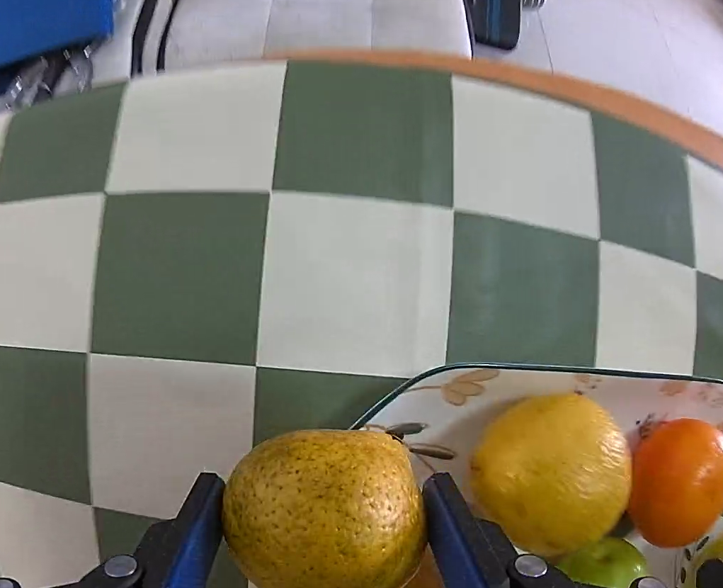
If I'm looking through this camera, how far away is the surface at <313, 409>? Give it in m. 0.177m
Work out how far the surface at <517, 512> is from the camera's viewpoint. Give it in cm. 12.4cm
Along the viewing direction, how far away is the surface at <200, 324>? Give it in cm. 17.6cm
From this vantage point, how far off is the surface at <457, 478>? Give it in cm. 17.2cm
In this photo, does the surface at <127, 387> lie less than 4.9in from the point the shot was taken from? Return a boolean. False
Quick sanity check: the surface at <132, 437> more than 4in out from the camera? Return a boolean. True
